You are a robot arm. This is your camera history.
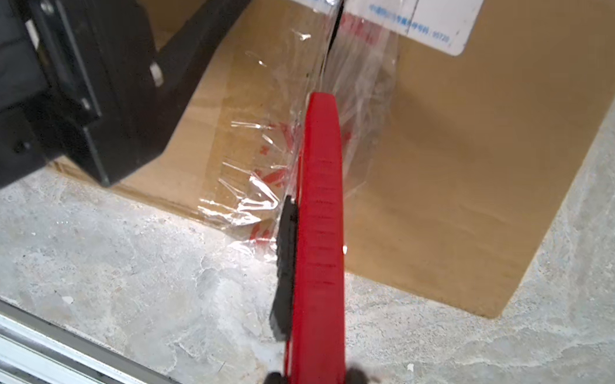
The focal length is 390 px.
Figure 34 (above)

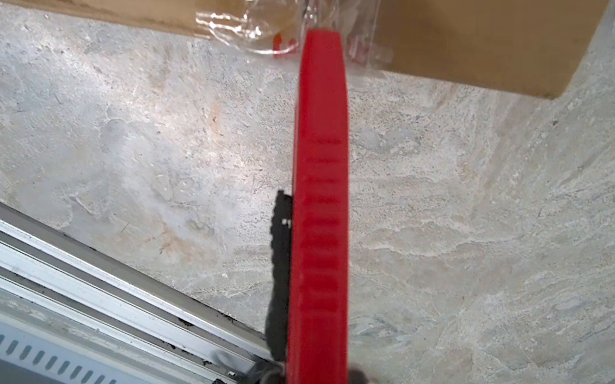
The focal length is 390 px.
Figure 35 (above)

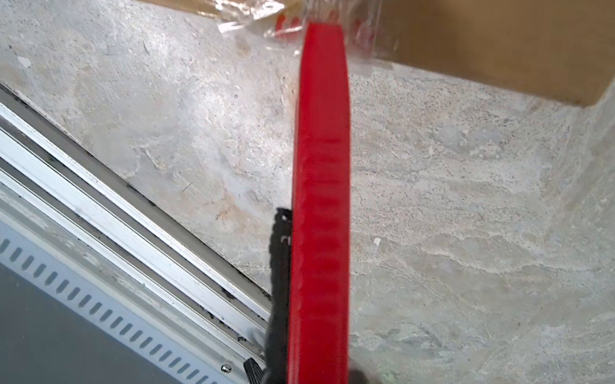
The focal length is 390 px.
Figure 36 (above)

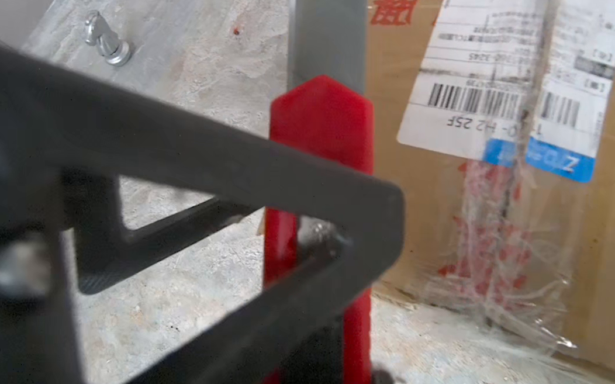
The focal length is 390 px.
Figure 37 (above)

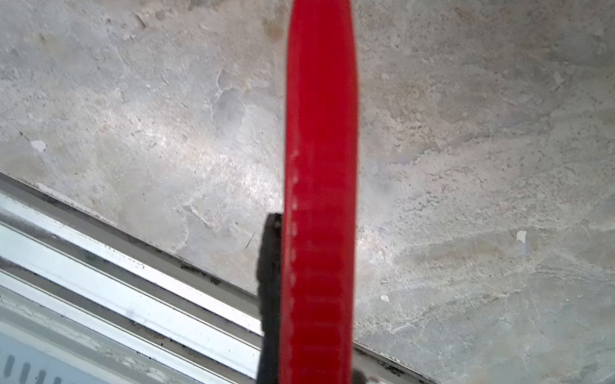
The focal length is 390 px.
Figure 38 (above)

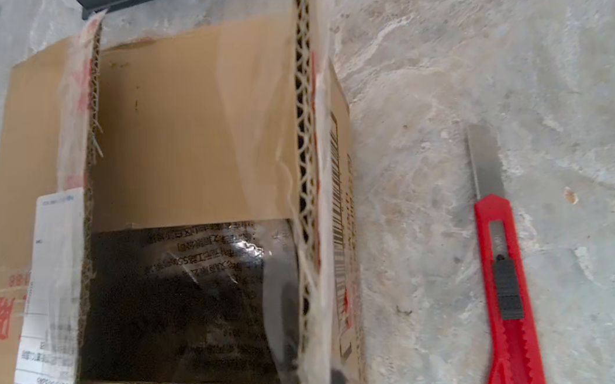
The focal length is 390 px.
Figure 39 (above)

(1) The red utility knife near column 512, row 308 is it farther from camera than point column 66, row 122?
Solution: yes
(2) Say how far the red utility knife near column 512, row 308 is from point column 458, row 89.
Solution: 155 mm
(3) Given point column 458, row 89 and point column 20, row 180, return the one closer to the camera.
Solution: point column 20, row 180
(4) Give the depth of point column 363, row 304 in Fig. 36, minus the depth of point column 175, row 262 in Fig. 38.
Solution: 104 mm
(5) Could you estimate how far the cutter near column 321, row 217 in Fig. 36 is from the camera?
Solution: 73 mm
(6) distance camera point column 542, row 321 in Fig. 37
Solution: 144 mm
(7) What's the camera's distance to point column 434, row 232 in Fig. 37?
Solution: 162 mm
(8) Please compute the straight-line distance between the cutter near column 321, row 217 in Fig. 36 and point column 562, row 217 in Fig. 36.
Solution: 290 mm
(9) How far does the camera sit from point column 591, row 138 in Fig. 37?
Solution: 155 mm
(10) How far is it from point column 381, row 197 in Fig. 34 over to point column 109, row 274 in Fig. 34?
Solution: 245 mm
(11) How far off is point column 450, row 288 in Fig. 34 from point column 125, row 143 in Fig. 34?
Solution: 131 mm
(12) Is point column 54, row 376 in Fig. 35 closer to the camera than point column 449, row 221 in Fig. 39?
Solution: no
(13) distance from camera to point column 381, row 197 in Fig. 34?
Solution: 150 mm
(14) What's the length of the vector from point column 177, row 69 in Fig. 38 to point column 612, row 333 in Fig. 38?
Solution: 284 mm
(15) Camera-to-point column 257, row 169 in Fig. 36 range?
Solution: 288 mm
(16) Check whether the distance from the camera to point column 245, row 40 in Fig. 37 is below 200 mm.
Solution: no
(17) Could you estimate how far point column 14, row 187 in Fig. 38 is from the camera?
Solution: 233 mm
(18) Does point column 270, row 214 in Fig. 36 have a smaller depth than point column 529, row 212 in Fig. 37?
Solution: no
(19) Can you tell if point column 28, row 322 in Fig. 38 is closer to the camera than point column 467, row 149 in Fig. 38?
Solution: no
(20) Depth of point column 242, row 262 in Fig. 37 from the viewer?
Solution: 322 mm
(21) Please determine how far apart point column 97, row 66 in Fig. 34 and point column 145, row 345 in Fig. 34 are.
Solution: 286 mm
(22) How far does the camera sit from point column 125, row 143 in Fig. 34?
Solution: 100 mm
